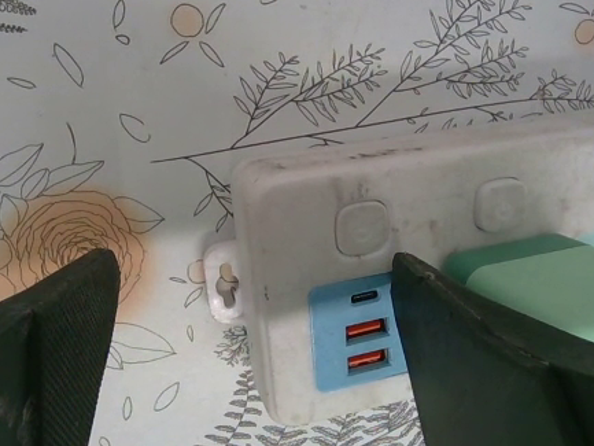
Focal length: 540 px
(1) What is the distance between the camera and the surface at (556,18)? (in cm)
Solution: Approx. 18.0cm.
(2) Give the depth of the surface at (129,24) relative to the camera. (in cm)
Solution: Approx. 14.3cm.
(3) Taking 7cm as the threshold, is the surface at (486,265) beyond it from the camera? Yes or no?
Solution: Yes.
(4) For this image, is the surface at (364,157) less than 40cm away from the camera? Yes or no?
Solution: Yes.
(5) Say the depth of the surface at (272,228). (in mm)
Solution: Approx. 141mm.
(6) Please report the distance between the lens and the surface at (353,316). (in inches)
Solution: Approx. 6.1in.
